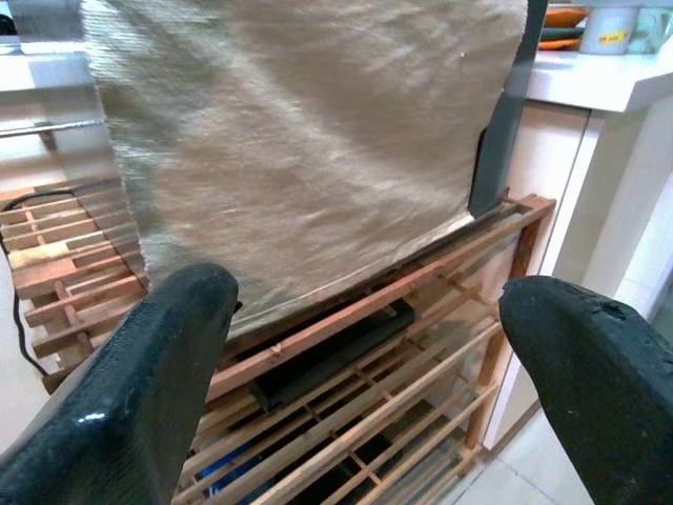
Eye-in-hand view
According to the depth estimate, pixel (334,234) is 32.5 centimeters from the camera.
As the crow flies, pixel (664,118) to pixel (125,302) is 82.3 centimeters.
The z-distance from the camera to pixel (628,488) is 6.7 centimeters.
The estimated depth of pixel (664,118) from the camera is 68.3 centimeters.
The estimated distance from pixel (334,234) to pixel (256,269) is 6.8 centimeters.
